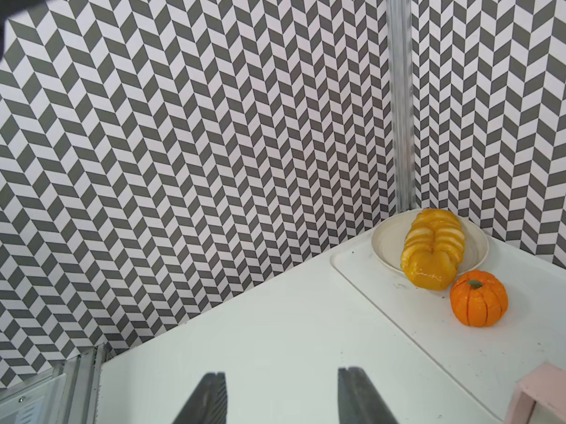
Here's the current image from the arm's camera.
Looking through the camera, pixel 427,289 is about 0.55 meters away.
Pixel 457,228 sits 0.59 meters from the camera.
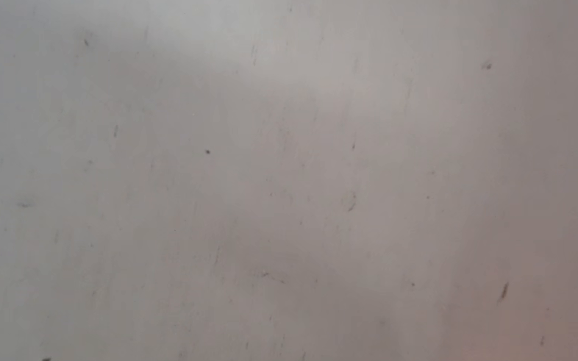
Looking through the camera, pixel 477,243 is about 0.14 meters away.
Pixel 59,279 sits 0.10 meters from the camera.
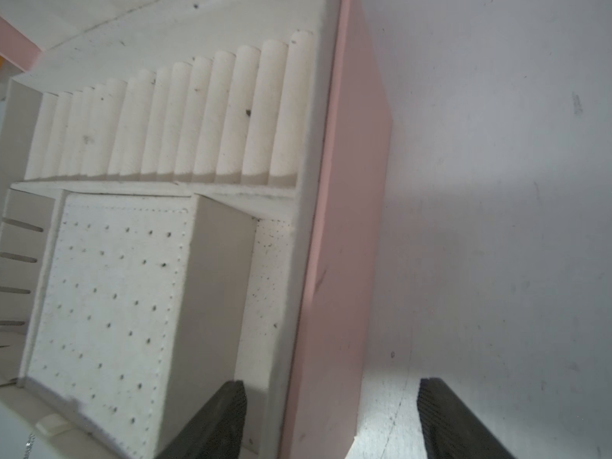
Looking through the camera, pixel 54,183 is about 0.13 meters away.
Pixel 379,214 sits 0.15 meters from the camera.
